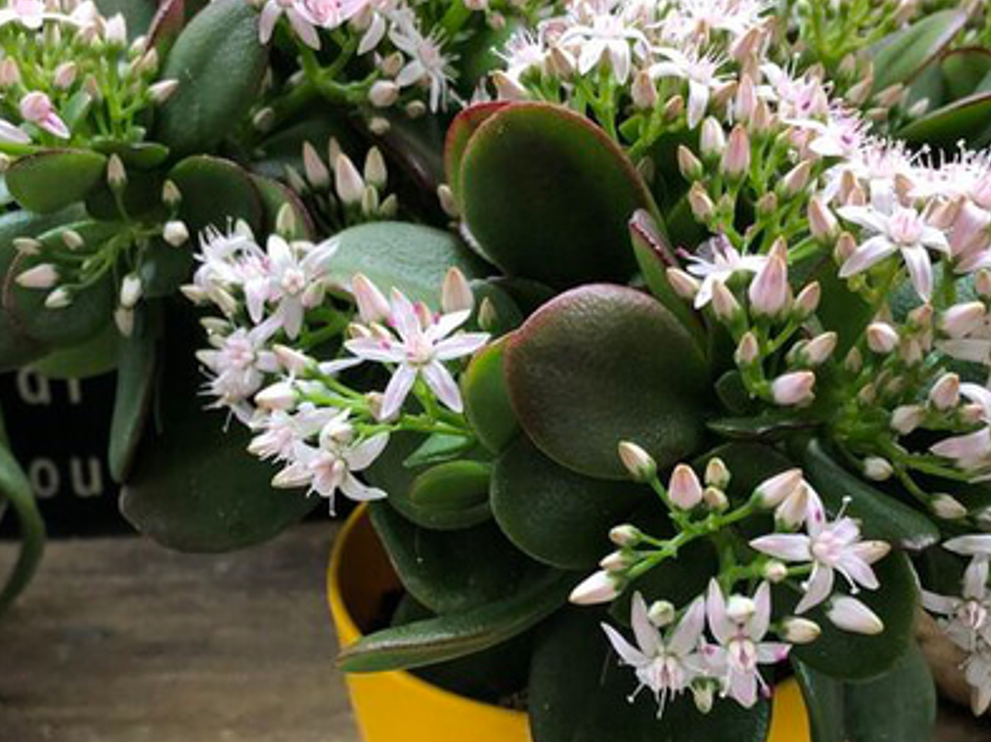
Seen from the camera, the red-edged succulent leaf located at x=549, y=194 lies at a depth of 60.3 centimetres.
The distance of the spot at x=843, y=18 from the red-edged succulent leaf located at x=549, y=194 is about 11.8 centimetres.
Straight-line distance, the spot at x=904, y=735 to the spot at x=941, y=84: 18.7 centimetres.
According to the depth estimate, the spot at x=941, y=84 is 70.9 centimetres from the camera.
